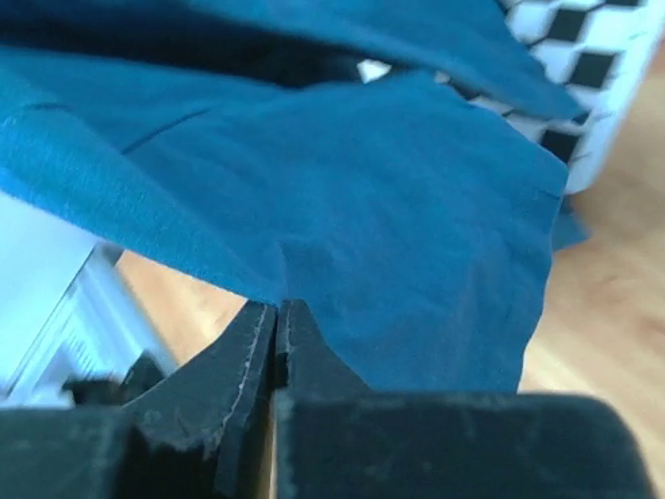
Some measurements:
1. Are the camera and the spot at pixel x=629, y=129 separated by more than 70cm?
No
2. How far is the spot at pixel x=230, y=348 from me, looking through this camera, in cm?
10.4
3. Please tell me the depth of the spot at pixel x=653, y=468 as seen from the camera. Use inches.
16.5
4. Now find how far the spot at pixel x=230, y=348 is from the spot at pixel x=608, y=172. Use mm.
453
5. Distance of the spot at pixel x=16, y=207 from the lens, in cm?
72.7
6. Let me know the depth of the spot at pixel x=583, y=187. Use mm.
485
